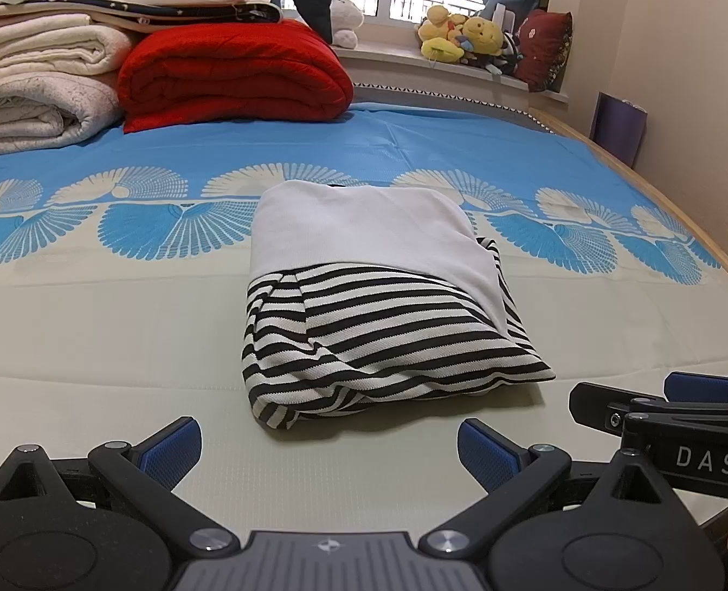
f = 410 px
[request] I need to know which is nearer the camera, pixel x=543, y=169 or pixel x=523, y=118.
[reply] Pixel x=543, y=169
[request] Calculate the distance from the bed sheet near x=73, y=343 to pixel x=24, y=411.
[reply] 3.6 inches
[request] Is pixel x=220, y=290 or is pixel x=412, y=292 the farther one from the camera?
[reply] Pixel x=220, y=290
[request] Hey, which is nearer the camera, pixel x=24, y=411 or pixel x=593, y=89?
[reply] Pixel x=24, y=411
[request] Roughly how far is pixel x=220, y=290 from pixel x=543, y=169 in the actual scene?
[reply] 33.3 inches
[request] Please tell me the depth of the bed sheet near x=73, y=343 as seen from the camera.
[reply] 13.0 inches
